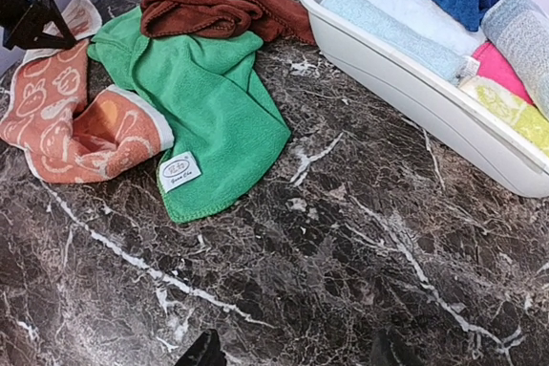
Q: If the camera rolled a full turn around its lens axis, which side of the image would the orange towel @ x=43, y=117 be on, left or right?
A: left
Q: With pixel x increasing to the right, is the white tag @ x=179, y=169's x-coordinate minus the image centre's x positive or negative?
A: negative
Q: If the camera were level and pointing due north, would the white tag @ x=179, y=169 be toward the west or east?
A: west
